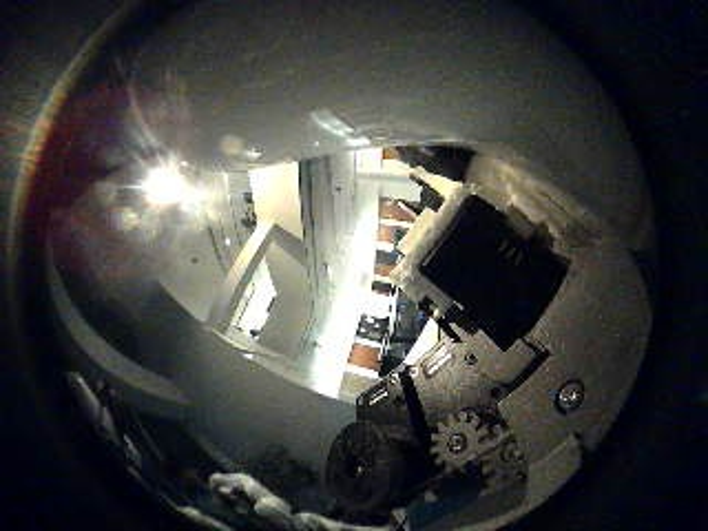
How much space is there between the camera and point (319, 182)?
3871 millimetres

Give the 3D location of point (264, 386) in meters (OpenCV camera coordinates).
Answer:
(-1.237, 1.762, 1.831)

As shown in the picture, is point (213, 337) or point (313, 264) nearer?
point (213, 337)

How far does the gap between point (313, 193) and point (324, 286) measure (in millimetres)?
2715

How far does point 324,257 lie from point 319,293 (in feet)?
3.48

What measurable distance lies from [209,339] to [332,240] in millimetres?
4012

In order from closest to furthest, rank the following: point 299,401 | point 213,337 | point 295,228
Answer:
point 299,401 < point 213,337 < point 295,228

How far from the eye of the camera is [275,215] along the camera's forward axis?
376.9 centimetres

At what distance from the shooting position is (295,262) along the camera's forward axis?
4.04m

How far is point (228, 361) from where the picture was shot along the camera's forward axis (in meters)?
2.03

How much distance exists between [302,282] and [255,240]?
1558mm

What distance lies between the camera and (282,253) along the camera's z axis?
405.2 cm

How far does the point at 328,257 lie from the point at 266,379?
3.60 m

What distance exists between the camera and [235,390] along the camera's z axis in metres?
1.75

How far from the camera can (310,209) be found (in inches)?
149.68

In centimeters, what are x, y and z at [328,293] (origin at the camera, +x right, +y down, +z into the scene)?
(-76.8, 104.0, 538.8)

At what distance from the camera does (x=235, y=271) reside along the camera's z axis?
3190mm

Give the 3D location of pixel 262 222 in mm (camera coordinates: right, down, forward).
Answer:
(-2347, -1022, 3992)

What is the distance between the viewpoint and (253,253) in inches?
133.72

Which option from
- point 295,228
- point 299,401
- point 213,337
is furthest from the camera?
point 295,228

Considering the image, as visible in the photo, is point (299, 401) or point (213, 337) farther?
point (213, 337)

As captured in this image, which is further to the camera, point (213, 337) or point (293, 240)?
point (293, 240)

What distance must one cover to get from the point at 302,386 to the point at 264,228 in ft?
11.37
